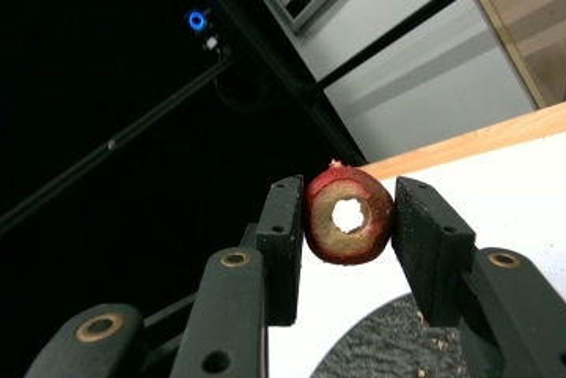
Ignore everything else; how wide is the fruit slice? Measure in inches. ~1.1 inches.
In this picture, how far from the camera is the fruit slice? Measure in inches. ~4.0 inches.
